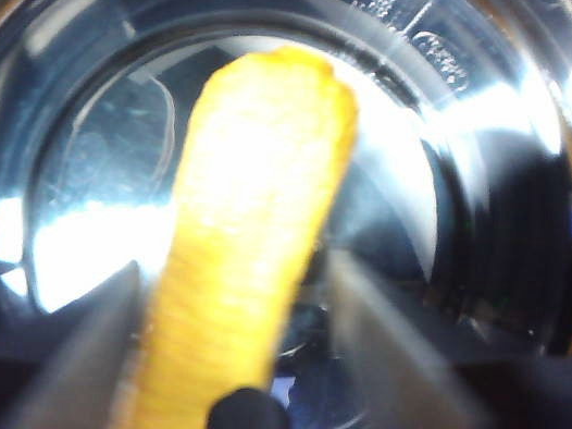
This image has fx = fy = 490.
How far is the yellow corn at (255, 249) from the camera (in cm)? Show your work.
Physical size ~ 2.9 cm
Edges: (172, 229), (308, 262)
Size in the image = sqrt((308 - 172)**2 + (262 - 229)**2) = 140 px
Distance from the camera = focal length * physical size / size in the image = 490 * 2.9 / 140 = 10.2 cm
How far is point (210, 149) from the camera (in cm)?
10.3
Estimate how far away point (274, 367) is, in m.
0.137
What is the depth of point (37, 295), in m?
0.147
